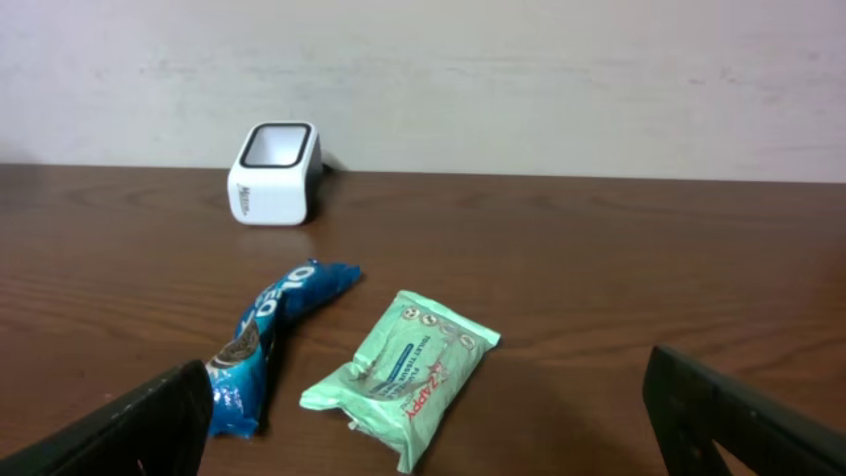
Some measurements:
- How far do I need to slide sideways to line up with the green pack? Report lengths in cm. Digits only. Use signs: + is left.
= 1.5
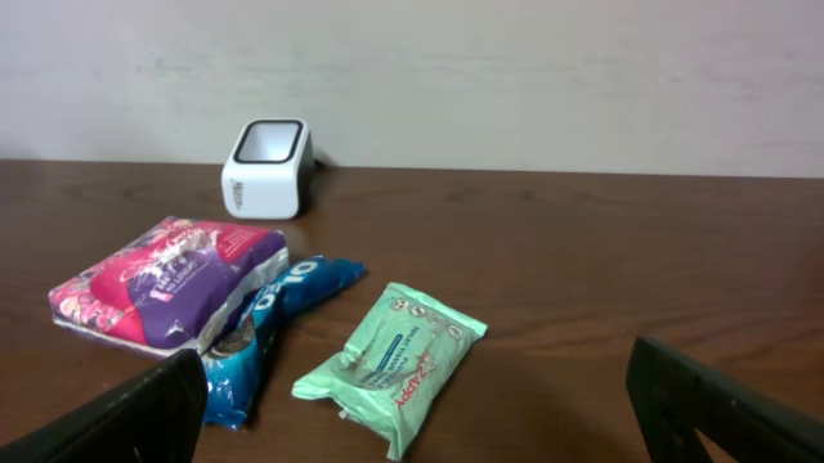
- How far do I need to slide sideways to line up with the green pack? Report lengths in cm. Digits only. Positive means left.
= 1.5
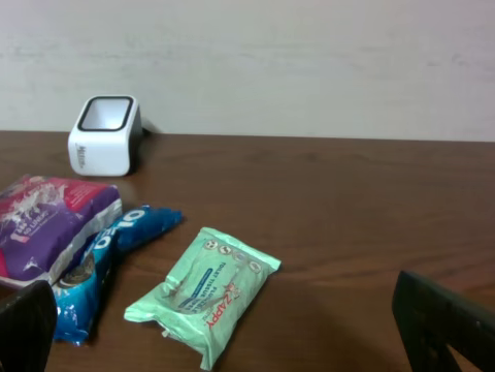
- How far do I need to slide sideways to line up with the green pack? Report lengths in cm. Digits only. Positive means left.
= 1.7
